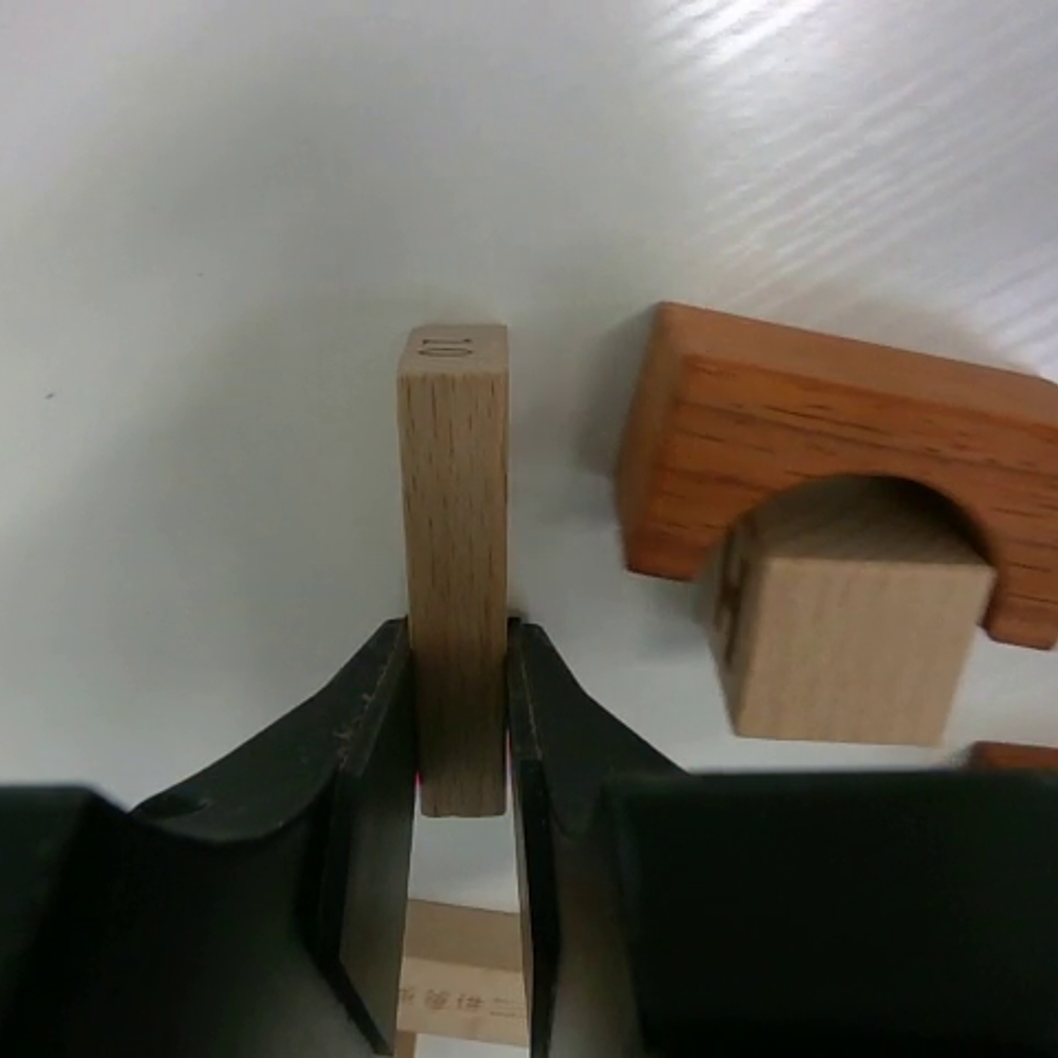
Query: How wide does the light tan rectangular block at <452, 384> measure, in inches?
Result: 0.5 in
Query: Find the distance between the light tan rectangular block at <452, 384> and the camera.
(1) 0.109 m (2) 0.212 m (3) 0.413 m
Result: (1) 0.109 m
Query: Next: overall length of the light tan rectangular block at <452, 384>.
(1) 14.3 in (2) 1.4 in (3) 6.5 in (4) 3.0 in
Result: (4) 3.0 in
